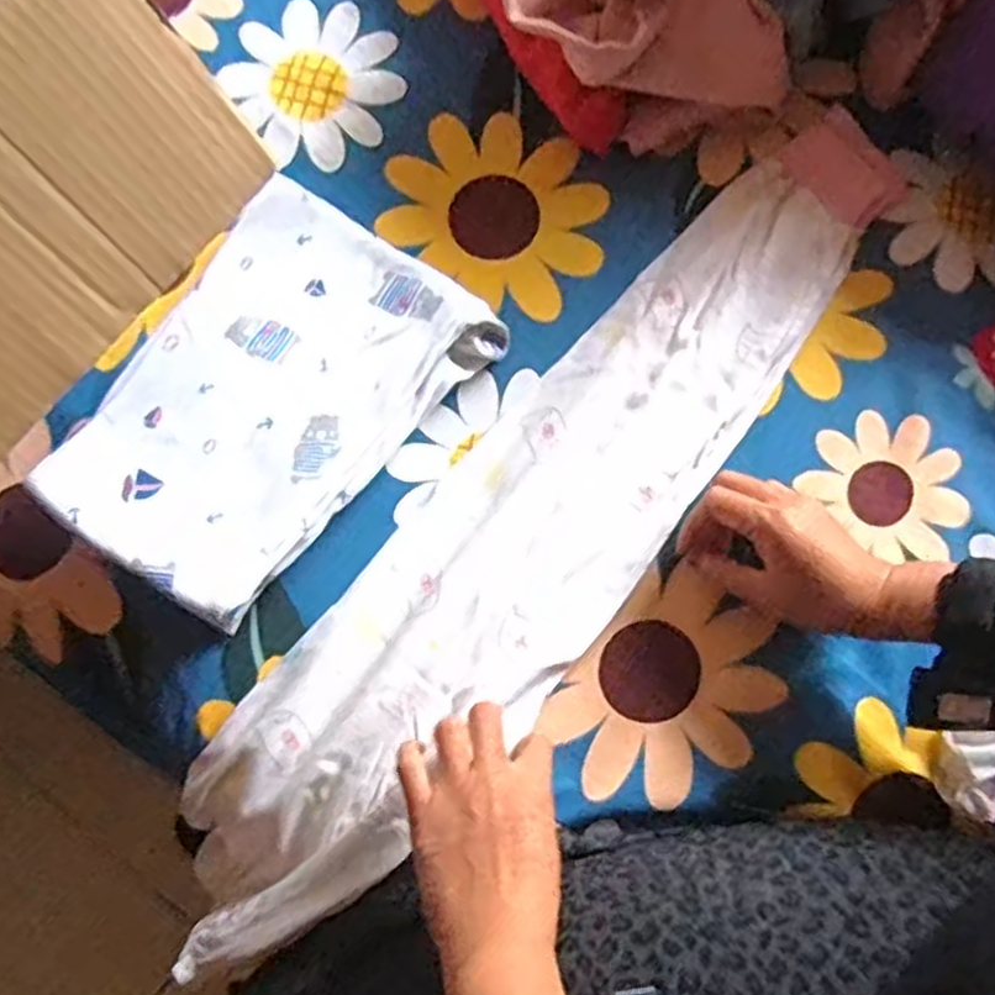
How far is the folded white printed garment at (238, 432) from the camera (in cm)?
54.9
